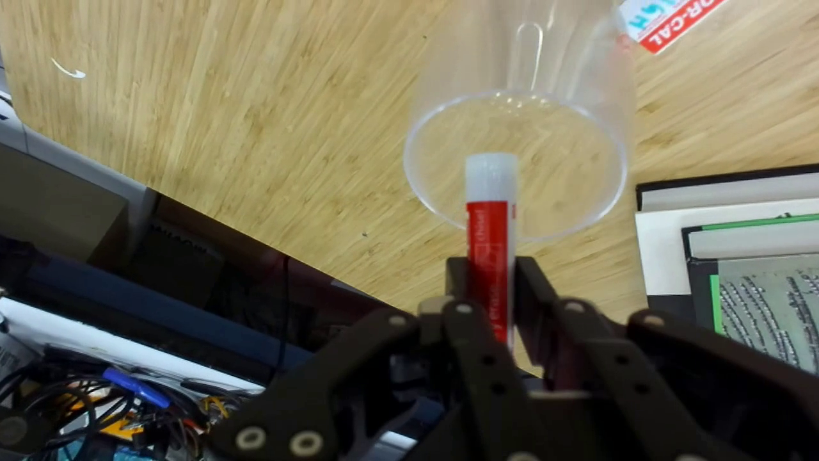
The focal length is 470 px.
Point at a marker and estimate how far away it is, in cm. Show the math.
Position in the image: (490, 167)
Edges: (468, 251), (514, 251)
Apparent span = 514 - 468 = 46 px
Real span ≈ 1.6 cm
Depth = focal length * real span / apparent span = 470 * 1.6 / 46 = 16.3 cm
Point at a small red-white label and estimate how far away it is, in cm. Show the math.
Position in the image: (487, 234)
Edges: (470, 273), (509, 272)
Apparent span = sqrt((509 - 470)^2 + (273 - 272)^2) = 39 px
Real span ≈ 1.3 cm
Depth = focal length * real span / apparent span = 470 * 1.3 / 39 = 15.7 cm
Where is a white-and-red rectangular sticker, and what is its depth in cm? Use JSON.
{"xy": [661, 20], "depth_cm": 25.3}
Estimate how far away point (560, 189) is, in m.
0.194
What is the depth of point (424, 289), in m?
0.570
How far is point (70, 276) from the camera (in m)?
0.569
